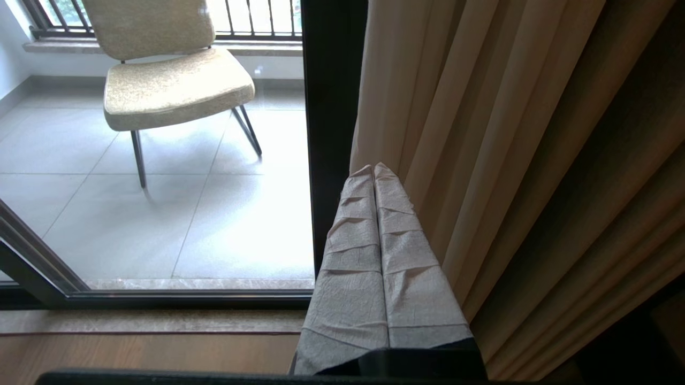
Along the camera's depth axis, how much farther is point (151, 364) than point (332, 190)?
=> Approx. 9.8 inches.
What distance is point (342, 167) from the camera at?
=> Approx. 32.0 inches.
Of point (30, 255) and point (118, 308), which lies nearer to the camera?
=> Point (30, 255).
Estimate how far from the lens point (174, 313) is.
=> Approx. 48.9 inches.
Please give distance of point (342, 167) from point (151, 364).
=> Approx. 36.2 inches.
